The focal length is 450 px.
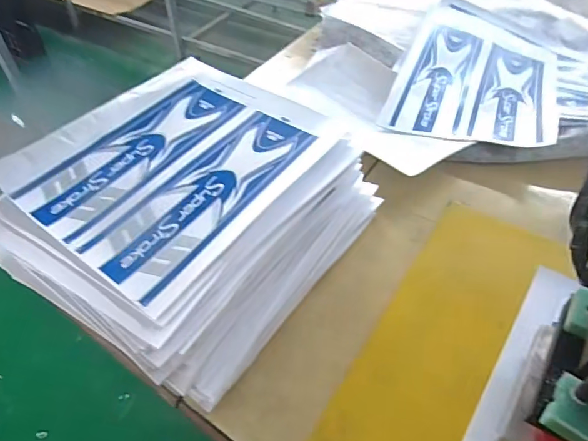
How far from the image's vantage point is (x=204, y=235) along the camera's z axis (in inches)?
16.57

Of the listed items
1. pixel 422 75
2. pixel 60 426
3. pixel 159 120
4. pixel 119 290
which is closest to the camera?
pixel 119 290

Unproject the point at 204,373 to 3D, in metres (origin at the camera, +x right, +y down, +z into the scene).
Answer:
(-0.079, 0.135, 0.391)

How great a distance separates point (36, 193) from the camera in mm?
444

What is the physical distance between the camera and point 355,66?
778mm

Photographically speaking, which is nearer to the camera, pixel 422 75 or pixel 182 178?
pixel 182 178

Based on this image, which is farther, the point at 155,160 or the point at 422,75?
the point at 422,75

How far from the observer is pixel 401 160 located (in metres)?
0.60

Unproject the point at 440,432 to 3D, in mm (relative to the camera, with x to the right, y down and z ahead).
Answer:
(130, 189, 408)

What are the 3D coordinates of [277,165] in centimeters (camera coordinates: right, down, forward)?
(-1.8, -6.0, 48.2)

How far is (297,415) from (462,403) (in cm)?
15.3

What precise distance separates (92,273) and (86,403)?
127.9 cm

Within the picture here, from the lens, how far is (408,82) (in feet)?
2.36

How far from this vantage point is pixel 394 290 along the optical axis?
19.88 inches

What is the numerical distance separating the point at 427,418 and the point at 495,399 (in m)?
0.07

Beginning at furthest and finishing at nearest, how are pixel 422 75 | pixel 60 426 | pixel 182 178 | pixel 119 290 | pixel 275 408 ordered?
pixel 60 426 → pixel 422 75 → pixel 182 178 → pixel 275 408 → pixel 119 290

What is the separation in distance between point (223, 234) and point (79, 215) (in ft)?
0.49

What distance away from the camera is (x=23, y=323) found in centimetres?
151.7

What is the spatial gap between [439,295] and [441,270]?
0.120ft

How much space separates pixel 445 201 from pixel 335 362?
0.27 meters

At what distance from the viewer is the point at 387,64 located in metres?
0.76

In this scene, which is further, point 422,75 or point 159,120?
point 422,75

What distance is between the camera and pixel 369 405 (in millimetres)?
424
